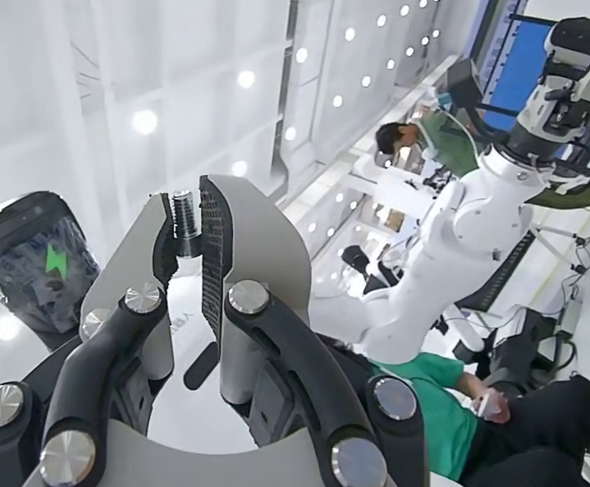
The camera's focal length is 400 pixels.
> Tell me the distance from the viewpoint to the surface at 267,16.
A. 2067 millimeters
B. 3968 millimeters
B
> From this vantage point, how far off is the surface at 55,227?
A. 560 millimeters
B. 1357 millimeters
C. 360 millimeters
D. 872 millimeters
A
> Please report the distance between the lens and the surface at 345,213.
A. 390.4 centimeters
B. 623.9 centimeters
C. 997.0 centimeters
B
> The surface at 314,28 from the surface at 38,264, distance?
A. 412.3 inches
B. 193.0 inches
B
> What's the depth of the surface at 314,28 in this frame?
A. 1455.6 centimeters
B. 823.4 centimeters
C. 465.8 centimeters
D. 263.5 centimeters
C
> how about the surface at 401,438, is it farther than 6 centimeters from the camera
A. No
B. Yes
B
